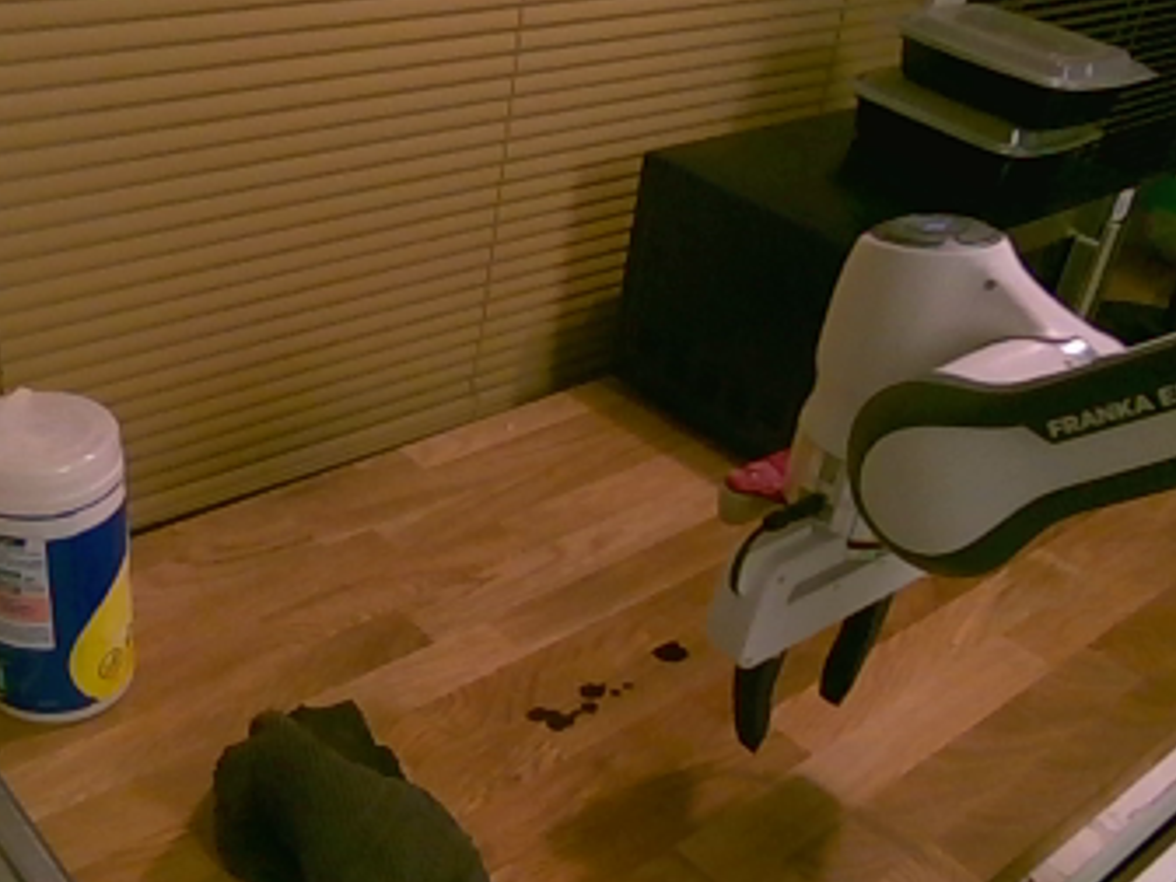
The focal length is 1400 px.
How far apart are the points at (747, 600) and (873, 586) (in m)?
0.12
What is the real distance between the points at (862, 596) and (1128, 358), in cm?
29.7
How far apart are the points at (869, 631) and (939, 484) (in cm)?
28.8
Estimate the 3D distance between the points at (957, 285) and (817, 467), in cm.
13.0
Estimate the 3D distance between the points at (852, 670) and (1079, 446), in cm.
35.3
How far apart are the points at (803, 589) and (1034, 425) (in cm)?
22.5
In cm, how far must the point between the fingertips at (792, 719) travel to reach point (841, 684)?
4.3
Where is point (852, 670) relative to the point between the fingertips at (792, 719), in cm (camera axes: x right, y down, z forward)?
3.9, -3.3, -0.1
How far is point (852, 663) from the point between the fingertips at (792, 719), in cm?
5.4
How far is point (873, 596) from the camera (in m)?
0.87
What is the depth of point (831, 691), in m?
0.95
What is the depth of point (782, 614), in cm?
80.8
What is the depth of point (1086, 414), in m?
0.60
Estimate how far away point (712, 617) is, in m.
0.82
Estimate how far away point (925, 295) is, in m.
0.72
